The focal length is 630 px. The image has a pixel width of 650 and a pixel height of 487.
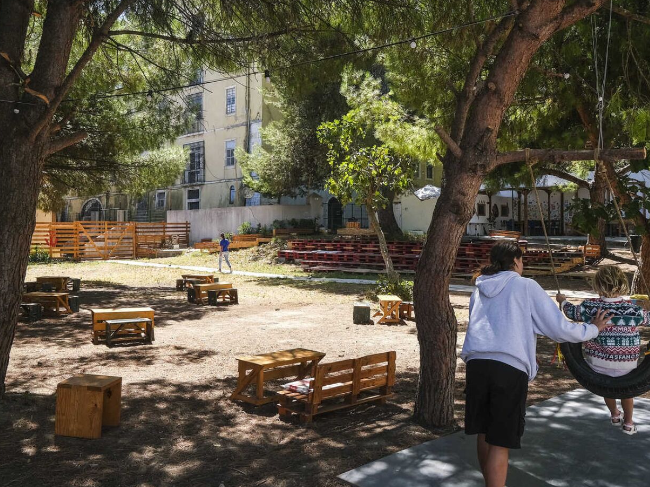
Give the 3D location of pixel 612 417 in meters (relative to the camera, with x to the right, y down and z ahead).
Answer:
(2.43, 1.47, 5.39)

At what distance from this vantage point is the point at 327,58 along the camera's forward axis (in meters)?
8.15

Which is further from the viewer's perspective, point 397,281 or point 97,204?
point 97,204

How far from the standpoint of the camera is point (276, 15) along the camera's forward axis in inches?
306

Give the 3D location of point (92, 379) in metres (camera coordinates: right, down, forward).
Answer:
(-2.08, 1.22, 5.69)

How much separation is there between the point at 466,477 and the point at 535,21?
3686 mm

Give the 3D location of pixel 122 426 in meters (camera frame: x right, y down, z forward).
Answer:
(-1.84, 1.67, 5.79)

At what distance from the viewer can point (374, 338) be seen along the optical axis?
10239 millimetres

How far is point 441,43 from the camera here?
785cm

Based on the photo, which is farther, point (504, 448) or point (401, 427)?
point (401, 427)

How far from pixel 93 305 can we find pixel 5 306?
28.9 ft

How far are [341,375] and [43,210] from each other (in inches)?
593

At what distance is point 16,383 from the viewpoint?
722 centimetres

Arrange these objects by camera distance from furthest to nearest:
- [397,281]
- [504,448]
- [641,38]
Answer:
1. [397,281]
2. [641,38]
3. [504,448]

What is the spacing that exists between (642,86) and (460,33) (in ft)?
10.4

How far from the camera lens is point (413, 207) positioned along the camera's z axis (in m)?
30.1

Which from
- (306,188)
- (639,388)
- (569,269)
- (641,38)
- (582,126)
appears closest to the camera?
(639,388)

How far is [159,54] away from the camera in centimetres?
995

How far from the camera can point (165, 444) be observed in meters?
5.34

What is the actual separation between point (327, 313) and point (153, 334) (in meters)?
3.76

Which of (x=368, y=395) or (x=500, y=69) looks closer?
(x=500, y=69)

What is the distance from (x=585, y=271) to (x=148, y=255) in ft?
67.1

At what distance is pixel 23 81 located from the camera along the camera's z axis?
20.5ft
